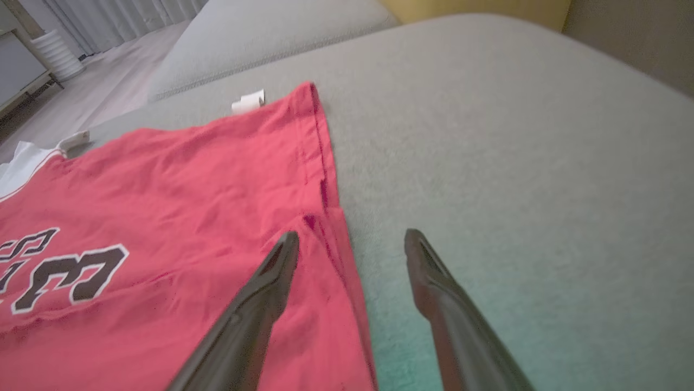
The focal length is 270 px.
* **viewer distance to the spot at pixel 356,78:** 29.6 centimeters
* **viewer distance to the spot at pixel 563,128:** 18.2 centimeters
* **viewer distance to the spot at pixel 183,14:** 273.3 centimeters
